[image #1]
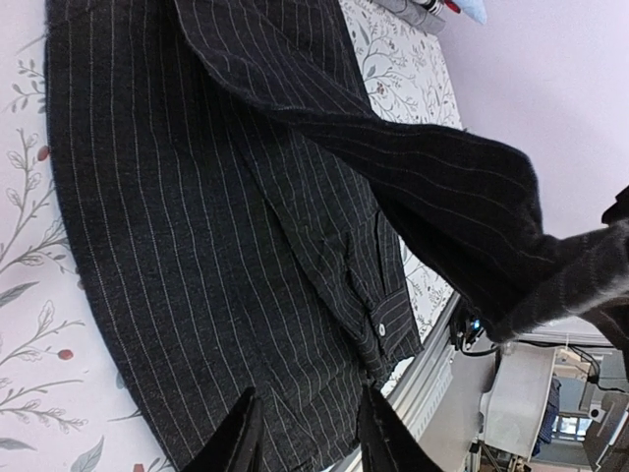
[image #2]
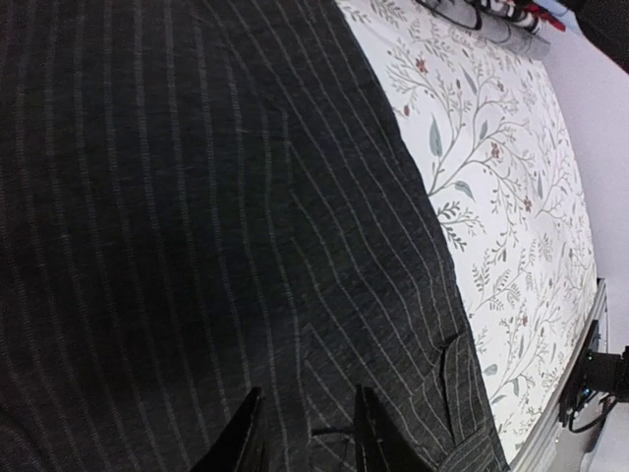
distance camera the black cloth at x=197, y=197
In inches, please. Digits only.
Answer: 4.8
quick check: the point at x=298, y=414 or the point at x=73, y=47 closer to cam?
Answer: point at x=73, y=47
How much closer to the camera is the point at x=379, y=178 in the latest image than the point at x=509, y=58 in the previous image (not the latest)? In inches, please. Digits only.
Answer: 13.2
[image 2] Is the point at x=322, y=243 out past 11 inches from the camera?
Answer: No
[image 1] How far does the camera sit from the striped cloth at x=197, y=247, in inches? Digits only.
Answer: 7.1
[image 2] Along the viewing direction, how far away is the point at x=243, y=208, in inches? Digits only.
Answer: 5.2
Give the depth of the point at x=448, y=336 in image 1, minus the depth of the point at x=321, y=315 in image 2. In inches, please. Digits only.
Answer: 13.4
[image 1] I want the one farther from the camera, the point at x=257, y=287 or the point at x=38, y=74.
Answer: point at x=257, y=287
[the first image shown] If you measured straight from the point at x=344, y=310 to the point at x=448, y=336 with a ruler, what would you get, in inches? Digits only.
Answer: 12.4
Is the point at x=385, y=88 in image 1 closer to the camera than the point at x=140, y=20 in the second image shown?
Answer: No
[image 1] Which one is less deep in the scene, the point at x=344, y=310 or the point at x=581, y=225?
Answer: point at x=344, y=310
